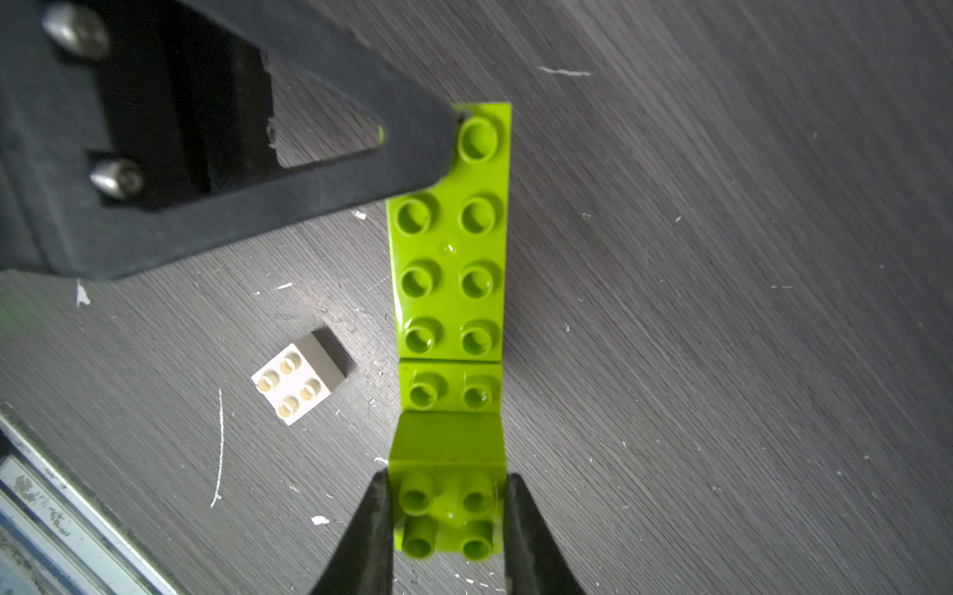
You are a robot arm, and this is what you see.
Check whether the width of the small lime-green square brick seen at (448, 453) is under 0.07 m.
Yep.
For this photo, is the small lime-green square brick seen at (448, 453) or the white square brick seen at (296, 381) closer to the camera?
The small lime-green square brick.
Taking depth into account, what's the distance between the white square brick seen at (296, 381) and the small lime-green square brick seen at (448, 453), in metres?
Around 0.116 m.
